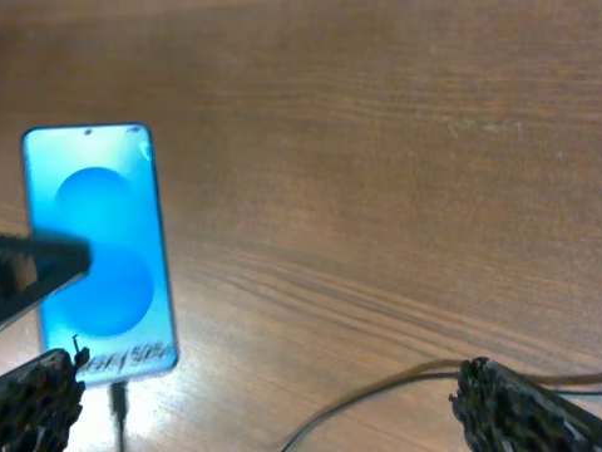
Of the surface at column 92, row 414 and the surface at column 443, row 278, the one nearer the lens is the surface at column 443, row 278.
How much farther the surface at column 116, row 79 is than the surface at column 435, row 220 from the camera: 14.6 cm.
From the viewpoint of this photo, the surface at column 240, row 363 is 36.5 cm away.
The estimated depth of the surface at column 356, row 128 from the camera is 33.6 cm.
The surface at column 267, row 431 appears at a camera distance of 35.0 cm.
